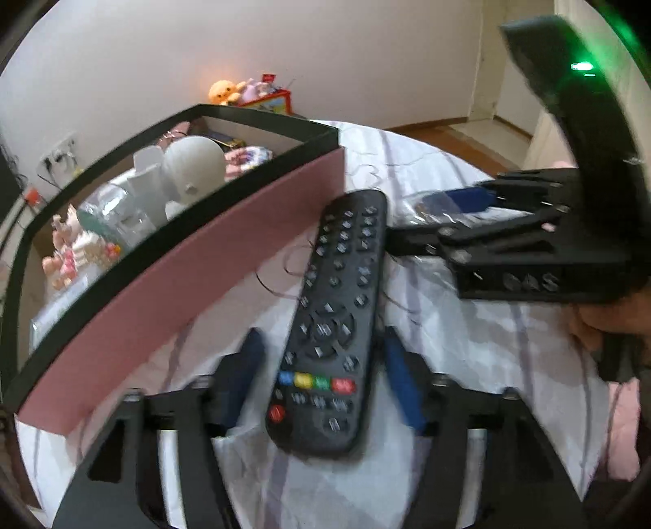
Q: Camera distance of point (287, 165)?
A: approx. 12.1 centimetres
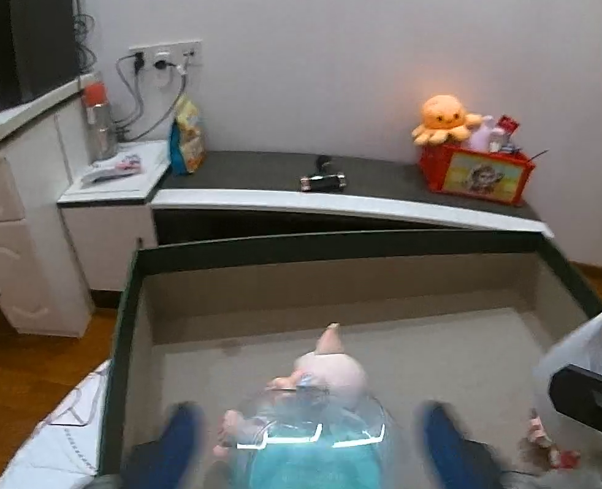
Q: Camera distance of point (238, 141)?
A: approx. 123.4 centimetres
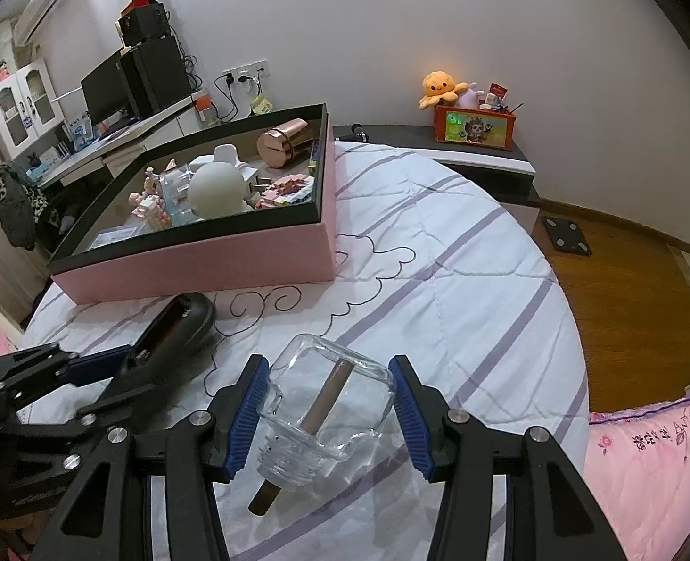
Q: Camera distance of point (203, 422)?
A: approx. 6.9 centimetres
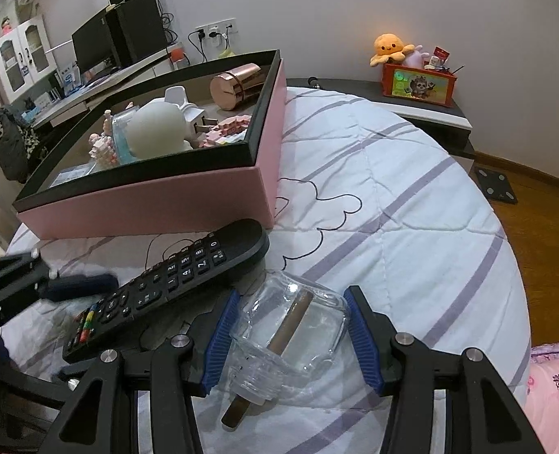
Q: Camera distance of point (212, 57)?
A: approx. 113.4 centimetres
